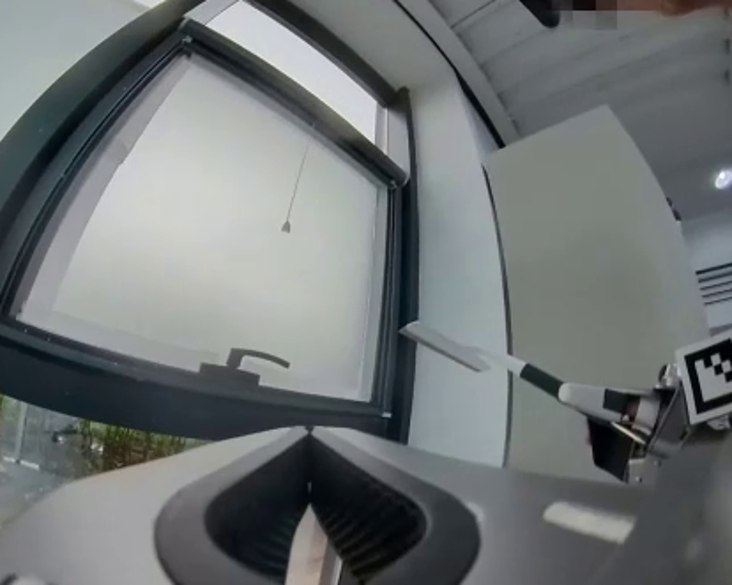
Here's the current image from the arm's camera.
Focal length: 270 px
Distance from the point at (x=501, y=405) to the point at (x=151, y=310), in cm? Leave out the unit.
70
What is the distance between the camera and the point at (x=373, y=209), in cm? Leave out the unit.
90
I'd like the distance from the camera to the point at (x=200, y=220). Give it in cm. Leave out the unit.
45
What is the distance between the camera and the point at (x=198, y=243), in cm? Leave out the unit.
44
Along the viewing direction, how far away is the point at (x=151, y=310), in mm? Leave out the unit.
354
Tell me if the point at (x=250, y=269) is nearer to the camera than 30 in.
Yes.
